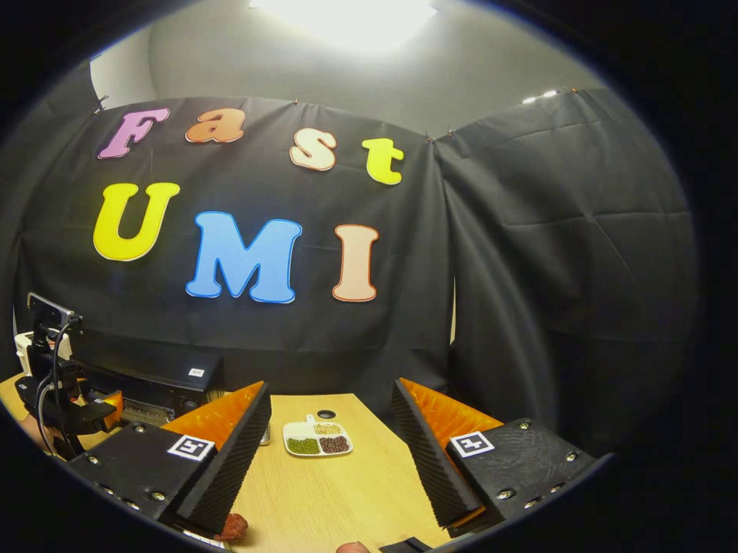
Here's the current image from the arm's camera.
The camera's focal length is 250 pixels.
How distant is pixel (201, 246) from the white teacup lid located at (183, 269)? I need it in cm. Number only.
no white teacup lid in this image
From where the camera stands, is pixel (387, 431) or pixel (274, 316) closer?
pixel (387, 431)
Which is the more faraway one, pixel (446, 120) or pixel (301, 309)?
pixel (446, 120)
